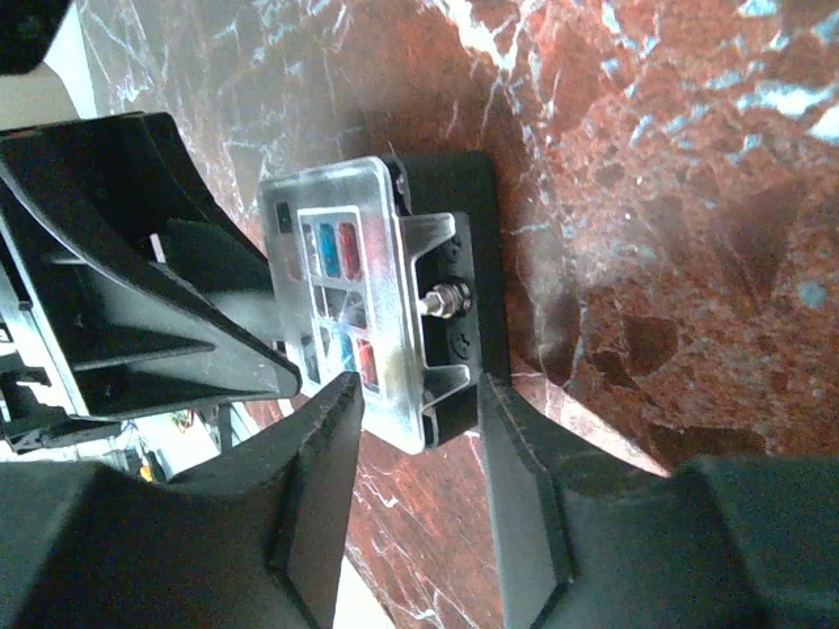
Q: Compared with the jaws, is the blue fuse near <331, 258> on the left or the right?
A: Left.
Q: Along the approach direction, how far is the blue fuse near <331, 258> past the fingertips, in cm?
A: 3 centimeters.
